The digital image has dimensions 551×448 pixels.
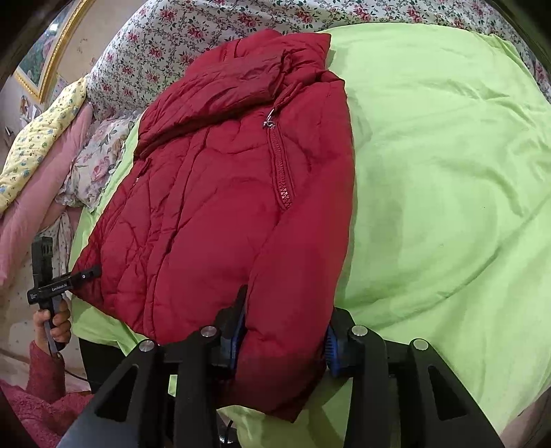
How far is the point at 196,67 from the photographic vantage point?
0.385 meters

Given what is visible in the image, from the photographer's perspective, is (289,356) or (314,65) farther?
(314,65)

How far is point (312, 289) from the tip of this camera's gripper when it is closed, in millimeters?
45

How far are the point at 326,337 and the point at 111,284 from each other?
0.295 metres

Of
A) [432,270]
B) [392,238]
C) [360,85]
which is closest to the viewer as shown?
[432,270]

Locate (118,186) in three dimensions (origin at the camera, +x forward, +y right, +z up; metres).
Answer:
(0.364, -0.355, 0.108)

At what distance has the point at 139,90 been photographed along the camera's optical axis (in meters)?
0.492

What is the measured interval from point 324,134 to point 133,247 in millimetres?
266

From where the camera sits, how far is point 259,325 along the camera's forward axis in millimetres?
85

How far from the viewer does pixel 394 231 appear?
5.28 inches

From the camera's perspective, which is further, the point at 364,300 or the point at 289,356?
the point at 364,300

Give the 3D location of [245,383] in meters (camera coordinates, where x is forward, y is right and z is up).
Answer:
(0.072, -0.014, -0.061)

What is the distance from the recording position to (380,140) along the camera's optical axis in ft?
0.571

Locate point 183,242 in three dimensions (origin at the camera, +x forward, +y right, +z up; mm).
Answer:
(181, -88, -6)

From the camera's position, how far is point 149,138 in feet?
1.097

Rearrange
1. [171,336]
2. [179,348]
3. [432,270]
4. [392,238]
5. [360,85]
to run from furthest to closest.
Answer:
[360,85]
[171,336]
[392,238]
[432,270]
[179,348]

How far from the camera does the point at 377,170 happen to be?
16.2 cm

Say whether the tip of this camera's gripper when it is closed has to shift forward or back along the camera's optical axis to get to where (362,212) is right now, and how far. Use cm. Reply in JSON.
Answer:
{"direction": "forward", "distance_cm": 2.3}

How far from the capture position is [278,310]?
85 mm

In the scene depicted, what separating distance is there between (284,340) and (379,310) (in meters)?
0.068

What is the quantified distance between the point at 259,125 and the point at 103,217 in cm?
36.6

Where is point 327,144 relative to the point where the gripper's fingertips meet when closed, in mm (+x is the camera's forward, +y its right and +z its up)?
(14, 35, 104)

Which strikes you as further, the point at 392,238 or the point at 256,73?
the point at 256,73

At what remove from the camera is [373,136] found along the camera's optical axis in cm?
18.0

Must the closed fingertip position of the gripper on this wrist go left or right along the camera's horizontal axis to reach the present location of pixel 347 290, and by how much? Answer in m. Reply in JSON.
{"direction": "right", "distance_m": 0.043}

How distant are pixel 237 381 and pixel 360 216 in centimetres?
13.4

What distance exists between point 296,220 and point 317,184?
0.029 meters
